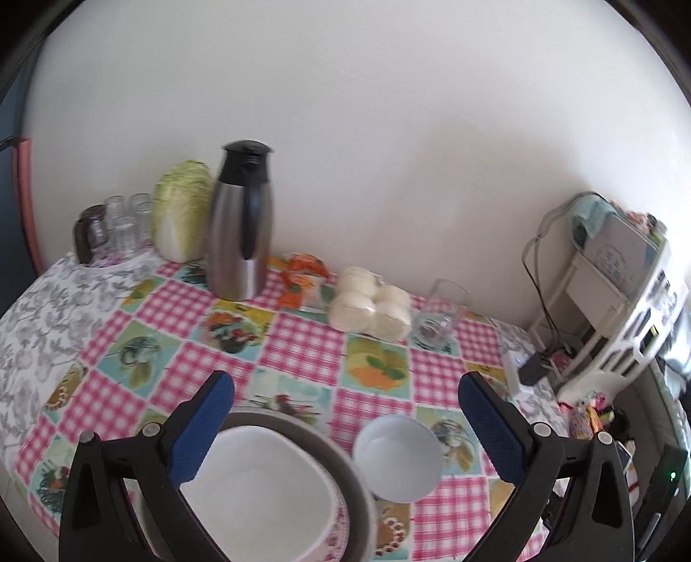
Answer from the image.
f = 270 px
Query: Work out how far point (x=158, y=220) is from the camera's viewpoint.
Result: 39.8 cm
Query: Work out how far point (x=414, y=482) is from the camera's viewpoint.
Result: 24.8 cm
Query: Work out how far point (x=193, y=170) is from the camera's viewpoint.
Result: 38.4 cm
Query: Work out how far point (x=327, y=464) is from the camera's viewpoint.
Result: 23.2 cm
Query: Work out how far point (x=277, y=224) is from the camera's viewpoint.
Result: 58.4 cm
